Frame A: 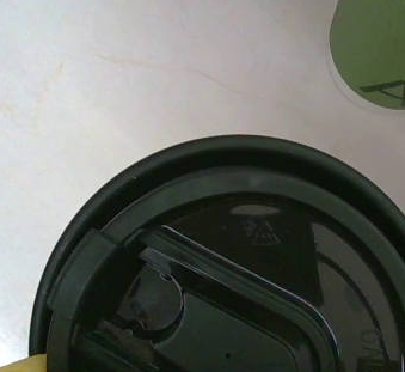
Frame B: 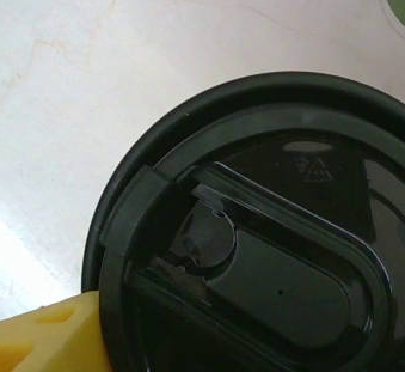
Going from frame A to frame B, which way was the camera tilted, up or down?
down
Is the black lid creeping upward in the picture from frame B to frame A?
no
